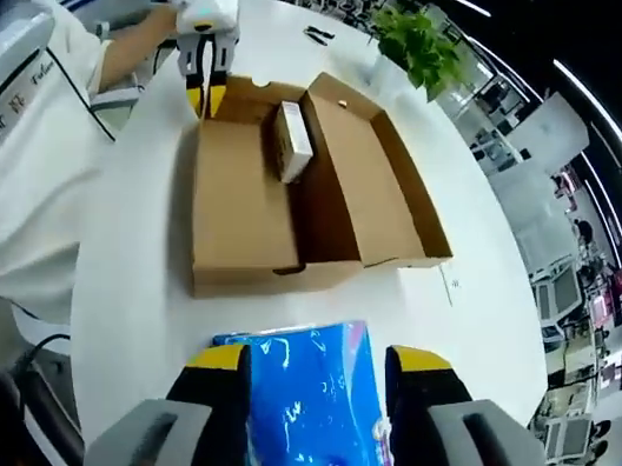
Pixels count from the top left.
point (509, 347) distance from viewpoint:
43.6 centimetres
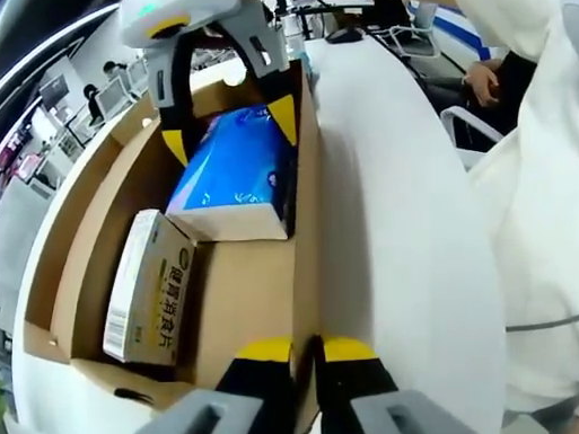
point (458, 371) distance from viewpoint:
10.7 centimetres
